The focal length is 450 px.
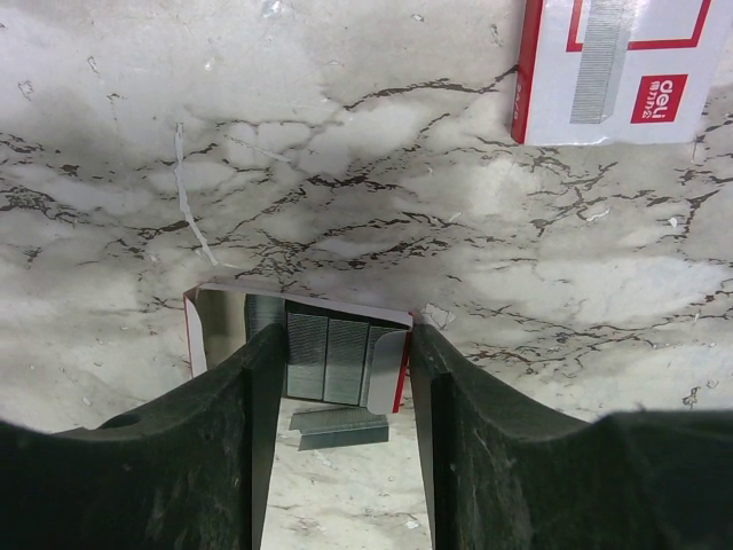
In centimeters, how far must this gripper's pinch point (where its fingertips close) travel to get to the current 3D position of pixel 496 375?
5.5

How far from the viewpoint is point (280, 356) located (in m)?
0.136

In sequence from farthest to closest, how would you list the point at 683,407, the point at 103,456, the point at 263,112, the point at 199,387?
the point at 683,407
the point at 263,112
the point at 199,387
the point at 103,456

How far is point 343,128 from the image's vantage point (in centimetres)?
11.7

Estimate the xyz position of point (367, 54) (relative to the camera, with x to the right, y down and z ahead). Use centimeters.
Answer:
(0.0, -5.3, 10.7)

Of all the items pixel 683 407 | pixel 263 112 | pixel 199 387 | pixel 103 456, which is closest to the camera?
pixel 103 456

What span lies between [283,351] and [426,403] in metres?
0.051

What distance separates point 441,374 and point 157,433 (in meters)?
0.059

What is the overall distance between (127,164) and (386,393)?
0.105 metres

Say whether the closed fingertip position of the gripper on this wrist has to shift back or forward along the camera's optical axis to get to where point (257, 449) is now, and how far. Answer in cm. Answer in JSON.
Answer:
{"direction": "back", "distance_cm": 4.4}

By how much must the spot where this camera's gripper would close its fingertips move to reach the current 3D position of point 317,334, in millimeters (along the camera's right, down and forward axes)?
(-9, 0, -6)

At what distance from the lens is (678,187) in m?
0.120

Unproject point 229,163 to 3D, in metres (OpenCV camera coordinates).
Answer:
(-0.038, -0.031, 0.123)

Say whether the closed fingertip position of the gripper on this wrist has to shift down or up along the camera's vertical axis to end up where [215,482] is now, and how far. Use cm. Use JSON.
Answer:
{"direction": "down", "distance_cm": 1.7}

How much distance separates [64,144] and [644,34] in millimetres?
144

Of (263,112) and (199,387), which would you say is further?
(263,112)

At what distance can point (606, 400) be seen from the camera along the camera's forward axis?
0.163m

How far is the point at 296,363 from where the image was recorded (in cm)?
14.8

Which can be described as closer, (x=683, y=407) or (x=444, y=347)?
(x=444, y=347)

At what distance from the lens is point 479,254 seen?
0.439 feet

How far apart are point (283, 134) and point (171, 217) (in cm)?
4.3

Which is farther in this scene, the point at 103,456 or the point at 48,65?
the point at 48,65

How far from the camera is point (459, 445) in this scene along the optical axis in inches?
3.09

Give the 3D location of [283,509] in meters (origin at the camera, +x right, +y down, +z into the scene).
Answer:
(-0.040, 0.109, 0.211)

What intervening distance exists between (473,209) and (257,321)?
7.5 cm

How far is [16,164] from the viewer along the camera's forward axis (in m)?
0.126

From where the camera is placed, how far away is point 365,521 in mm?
213
